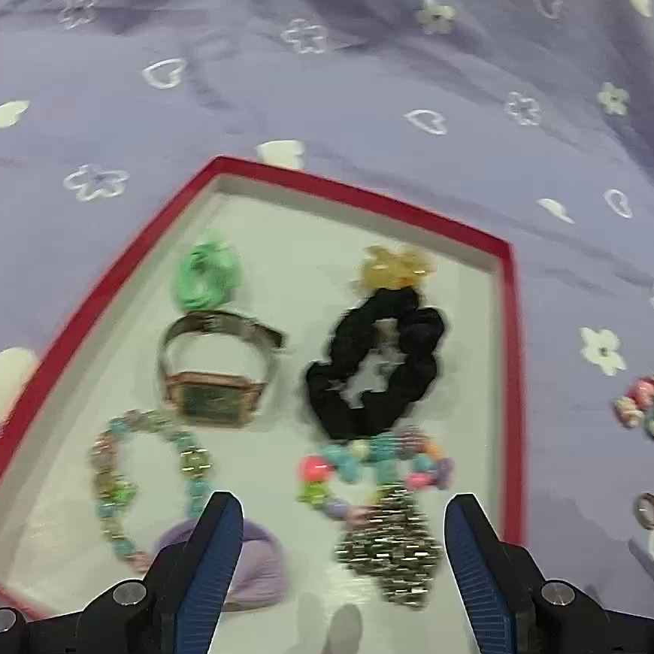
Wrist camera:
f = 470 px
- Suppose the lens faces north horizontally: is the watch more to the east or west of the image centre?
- west
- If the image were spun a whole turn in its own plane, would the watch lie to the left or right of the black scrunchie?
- left
